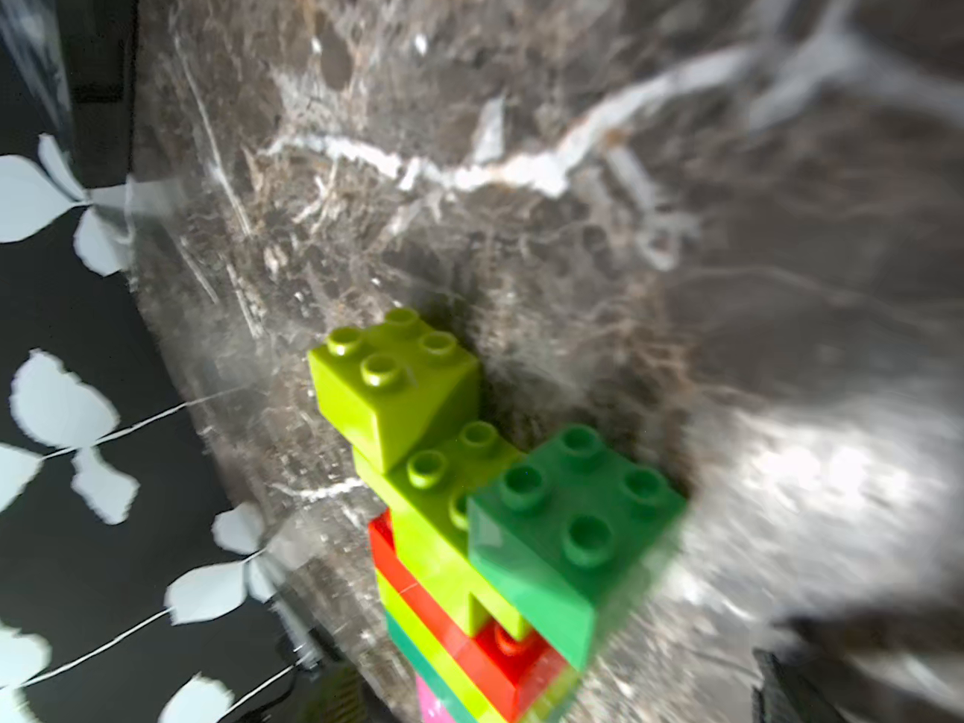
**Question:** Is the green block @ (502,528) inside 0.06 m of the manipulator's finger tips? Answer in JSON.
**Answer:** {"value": true}

